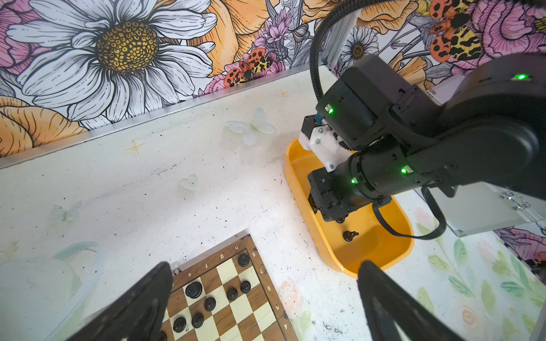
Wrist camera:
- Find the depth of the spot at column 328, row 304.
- 310 mm.
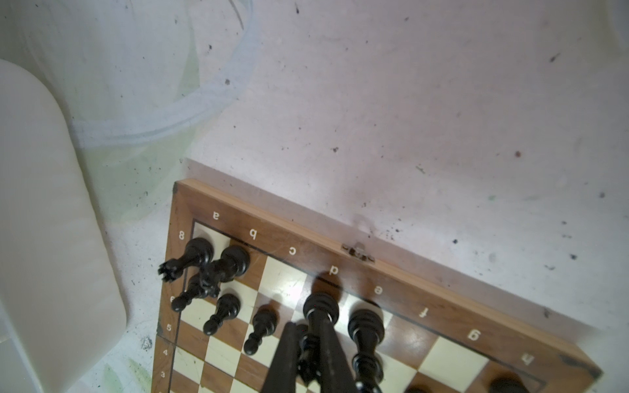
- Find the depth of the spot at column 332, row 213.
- 130 mm.
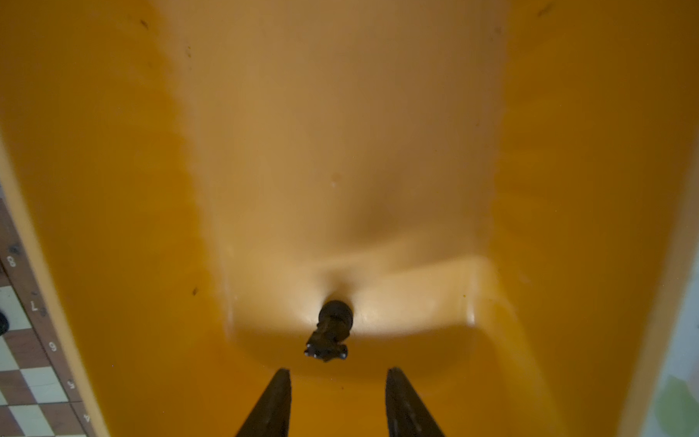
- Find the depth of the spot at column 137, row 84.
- 100 mm.
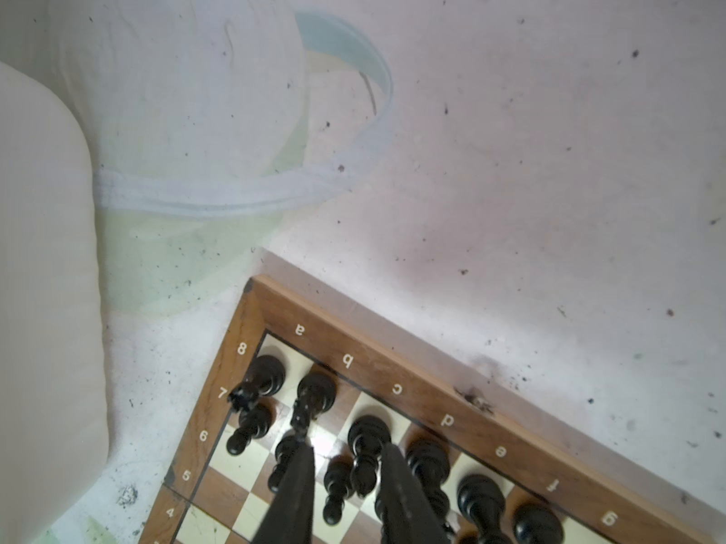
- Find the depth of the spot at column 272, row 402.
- 143 mm.
